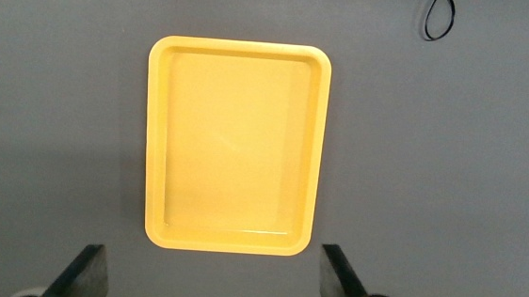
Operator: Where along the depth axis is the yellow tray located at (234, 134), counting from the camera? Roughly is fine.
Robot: Roughly 572 mm.
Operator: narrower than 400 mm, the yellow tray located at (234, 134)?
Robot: Yes.
